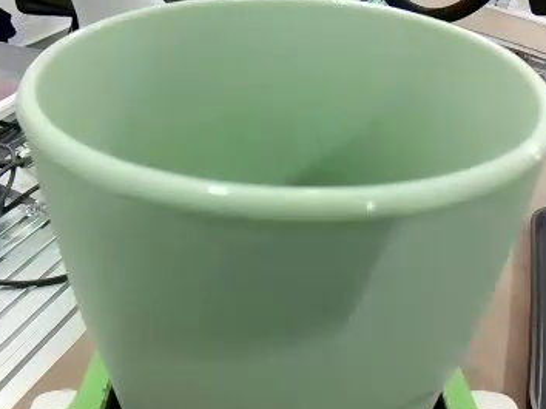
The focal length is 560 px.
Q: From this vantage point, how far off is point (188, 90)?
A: Approximately 4.6 inches
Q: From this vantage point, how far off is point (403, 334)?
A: Approximately 2.6 inches
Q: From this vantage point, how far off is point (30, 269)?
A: Approximately 22.8 inches
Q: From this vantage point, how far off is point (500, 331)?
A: Approximately 15.9 inches
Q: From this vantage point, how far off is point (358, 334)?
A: Approximately 2.5 inches
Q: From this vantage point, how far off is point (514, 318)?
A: Approximately 16.5 inches
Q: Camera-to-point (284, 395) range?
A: Approximately 2.7 inches
